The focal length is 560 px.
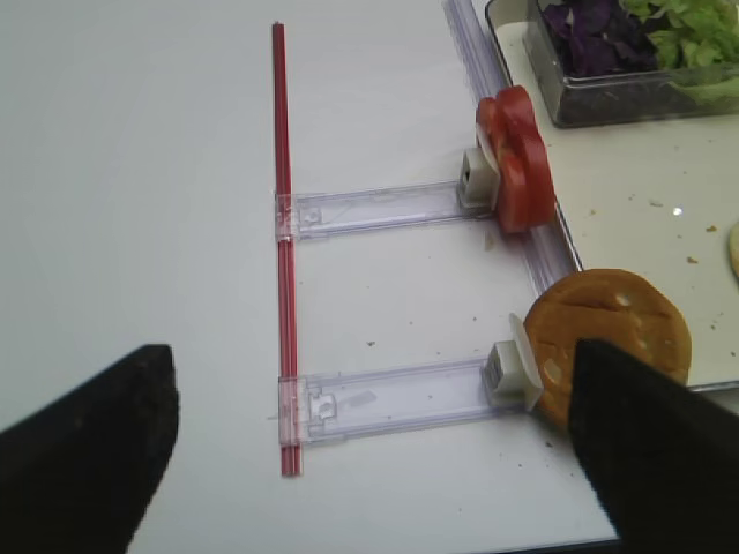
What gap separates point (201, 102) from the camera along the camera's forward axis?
475 millimetres

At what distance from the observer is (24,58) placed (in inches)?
20.32

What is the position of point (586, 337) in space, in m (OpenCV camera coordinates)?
(0.114, 0.046, 0.300)

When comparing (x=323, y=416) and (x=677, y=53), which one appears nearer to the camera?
(x=323, y=416)

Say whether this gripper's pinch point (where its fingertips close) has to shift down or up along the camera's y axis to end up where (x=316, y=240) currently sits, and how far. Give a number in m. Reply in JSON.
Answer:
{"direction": "up", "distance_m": 0.034}

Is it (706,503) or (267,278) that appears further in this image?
(267,278)

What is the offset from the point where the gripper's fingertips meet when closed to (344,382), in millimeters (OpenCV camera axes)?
(-17, 51, 216)

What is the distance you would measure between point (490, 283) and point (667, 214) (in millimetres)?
136

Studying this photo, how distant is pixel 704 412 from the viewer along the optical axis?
0.281 ft

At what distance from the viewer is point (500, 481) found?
305mm

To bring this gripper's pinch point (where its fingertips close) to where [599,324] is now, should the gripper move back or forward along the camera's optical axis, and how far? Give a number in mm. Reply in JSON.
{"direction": "forward", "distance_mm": 176}

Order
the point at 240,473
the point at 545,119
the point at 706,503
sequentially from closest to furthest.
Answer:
1. the point at 706,503
2. the point at 240,473
3. the point at 545,119

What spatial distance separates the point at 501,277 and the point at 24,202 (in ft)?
1.151

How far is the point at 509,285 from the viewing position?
1.208 feet

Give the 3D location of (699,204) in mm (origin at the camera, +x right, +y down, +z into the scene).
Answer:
(227, -31, 394)

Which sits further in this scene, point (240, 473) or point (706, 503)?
point (240, 473)

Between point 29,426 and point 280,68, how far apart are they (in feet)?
1.476

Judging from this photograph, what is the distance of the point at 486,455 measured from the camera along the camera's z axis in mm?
313

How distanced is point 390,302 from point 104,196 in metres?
0.231

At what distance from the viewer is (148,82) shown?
1.608 feet

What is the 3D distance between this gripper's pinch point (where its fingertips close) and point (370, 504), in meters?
0.210

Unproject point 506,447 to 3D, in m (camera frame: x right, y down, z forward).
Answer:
(0.075, 0.109, 0.315)

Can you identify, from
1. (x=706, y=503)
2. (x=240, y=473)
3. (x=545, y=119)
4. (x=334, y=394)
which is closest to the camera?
(x=706, y=503)

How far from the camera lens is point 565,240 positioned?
0.362 m

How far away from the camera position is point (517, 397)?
314 millimetres

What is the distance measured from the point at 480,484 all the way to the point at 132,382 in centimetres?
25.0

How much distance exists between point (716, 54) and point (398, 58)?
0.809ft
